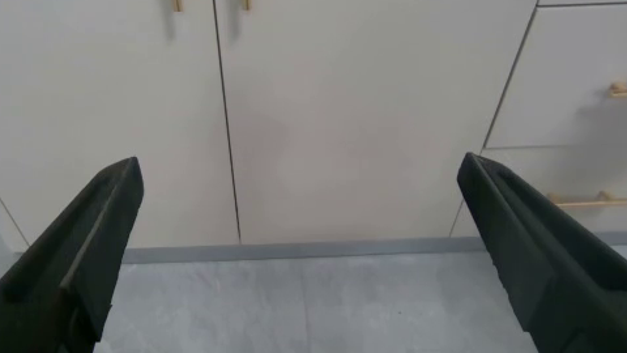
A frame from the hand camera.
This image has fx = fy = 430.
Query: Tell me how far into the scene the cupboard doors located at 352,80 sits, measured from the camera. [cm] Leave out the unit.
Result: 62.9
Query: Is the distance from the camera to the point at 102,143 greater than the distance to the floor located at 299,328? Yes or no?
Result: no
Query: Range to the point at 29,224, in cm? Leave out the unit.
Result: 72.9
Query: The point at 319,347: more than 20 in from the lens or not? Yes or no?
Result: yes
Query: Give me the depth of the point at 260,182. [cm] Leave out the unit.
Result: 74.0
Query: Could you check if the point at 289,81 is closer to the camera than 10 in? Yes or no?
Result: no
